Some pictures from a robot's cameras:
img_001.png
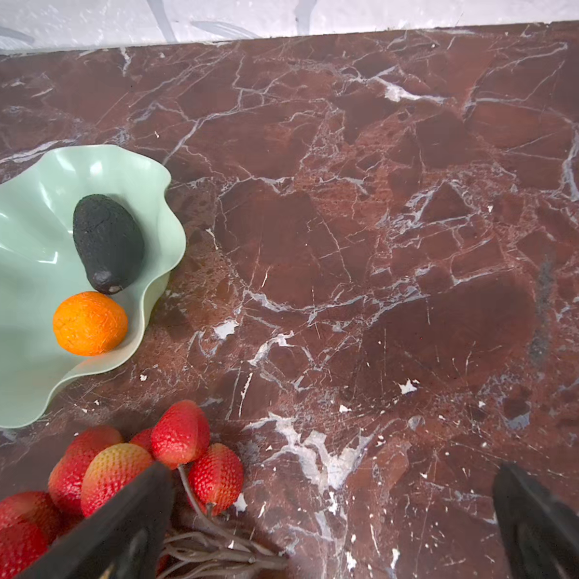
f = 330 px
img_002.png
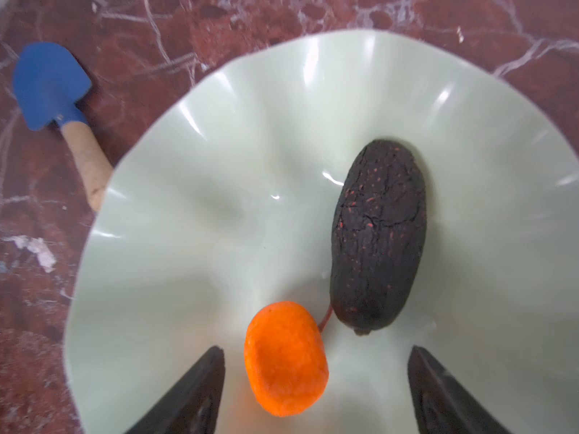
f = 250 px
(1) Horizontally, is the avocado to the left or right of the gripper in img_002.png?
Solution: Right.
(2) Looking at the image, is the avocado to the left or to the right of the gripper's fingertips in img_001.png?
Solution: Left.
